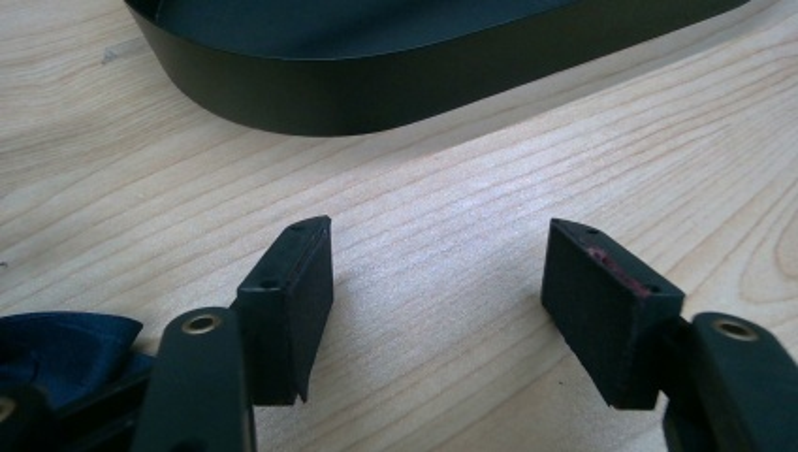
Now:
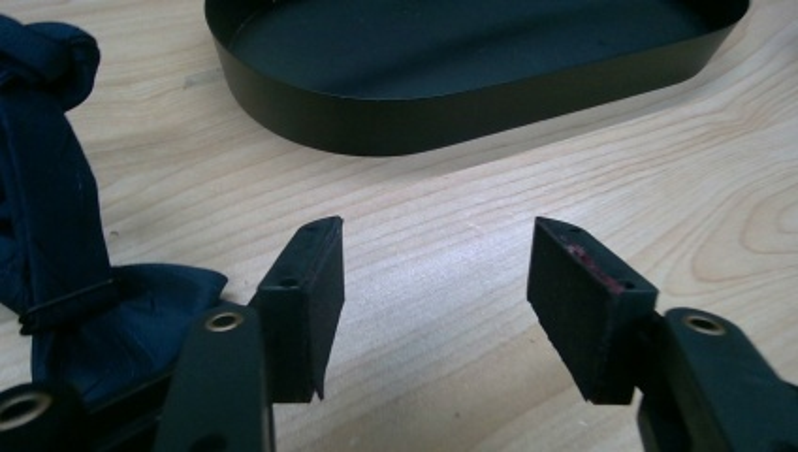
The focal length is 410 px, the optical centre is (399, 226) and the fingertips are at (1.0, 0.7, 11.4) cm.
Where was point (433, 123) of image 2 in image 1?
[415, 86]
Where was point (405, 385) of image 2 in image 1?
out of view
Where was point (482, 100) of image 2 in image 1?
[479, 50]
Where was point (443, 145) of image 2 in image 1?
[431, 115]
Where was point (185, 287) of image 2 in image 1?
[78, 343]
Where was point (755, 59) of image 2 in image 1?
out of view
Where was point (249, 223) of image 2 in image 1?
[180, 238]
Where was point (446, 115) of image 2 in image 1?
[432, 74]
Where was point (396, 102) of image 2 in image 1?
[367, 60]
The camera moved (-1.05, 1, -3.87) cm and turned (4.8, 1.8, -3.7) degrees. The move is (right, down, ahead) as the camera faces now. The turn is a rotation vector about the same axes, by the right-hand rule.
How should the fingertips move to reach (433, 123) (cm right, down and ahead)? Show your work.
Match in image 1: (415, 86)
Lens distortion: small
Without the rotation = (415, 86) rotated by (-4.8, -1.8, 3.7) degrees = (410, 124)
Shift in x = 410 - 433 = -23 px
Pixels from centre = 410 - 399 = 11 px
Depth = (focal length * move right - pixels from centre * move ahead) / shift = (410 * (-1.05) - 11 * (-3.87)) / (-23) = (-430.5 - (-42.57)) / (-23) = -387.93 / (-23) = 16.9 cm
Right of the camera = (x - centre x) * depth / focal length = (433 - 399) * 16.9 / 410 = 1.4 cm
Down from the camera = (y - centre y) * depth / focal length = (123 - 226) * 16.9 / 410 = -4.2 cm
From the fingertips = (right, down, depth) - fingertips = (1.4, -4.2, 16.9) - (1.0, 0.7, 11.4) = (0.4, -4.9, 5.5) cm
Would the fingertips close on that exact spot? no
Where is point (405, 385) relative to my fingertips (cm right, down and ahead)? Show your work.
Match in image 1: out of view, so can't triangulate
Depth ≈ 12.2 cm
Right of the camera = (x - centre x) * depth / focal length = (405 - 399) * 12.2 / 410 = 0.2 cm
Down from the camera = (y - centre y) * depth / focal length = (385 - 226) * 12.2 / 410 = 4.7 cm
From the fingertips = (right, down, depth) - fingertips = (0.2, 4.7, 12.2) - (1.0, 0.7, 11.4) = (-0.8, 4.0, 0.8) cm
Would the fingertips close on that exact spot? no
